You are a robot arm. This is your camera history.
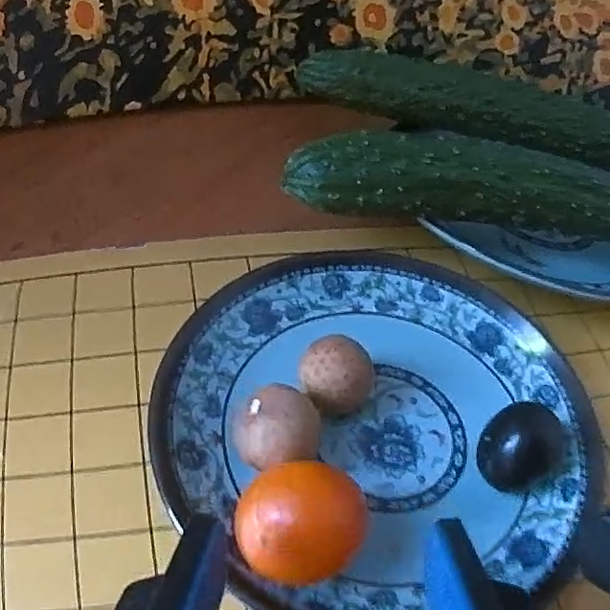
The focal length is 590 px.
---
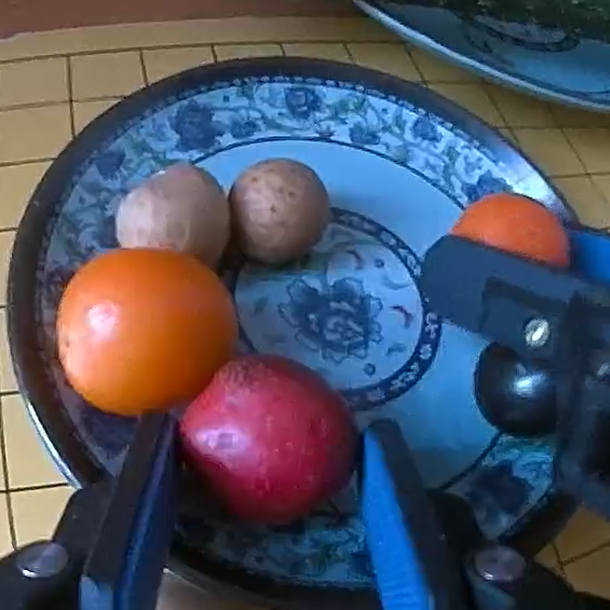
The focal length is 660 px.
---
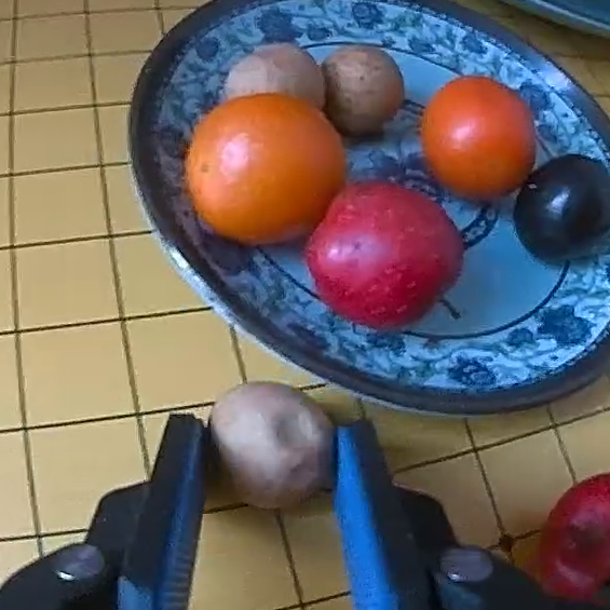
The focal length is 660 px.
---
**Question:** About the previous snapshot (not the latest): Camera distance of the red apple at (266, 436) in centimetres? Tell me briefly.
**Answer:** Maybe 10.9 cm.

